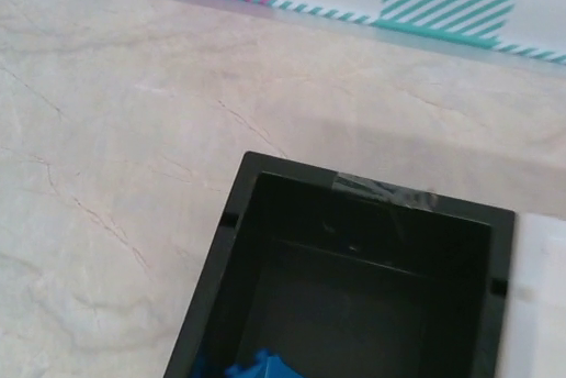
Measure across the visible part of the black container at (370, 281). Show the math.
Real span ≈ 11.7 cm
Opposite edges: (194, 294), (495, 362)
Span in pixels = √((495 - 194)² + (362 - 294)²) = 309 px
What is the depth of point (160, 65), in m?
0.312
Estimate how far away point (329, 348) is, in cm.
23.7
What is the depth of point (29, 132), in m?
0.299
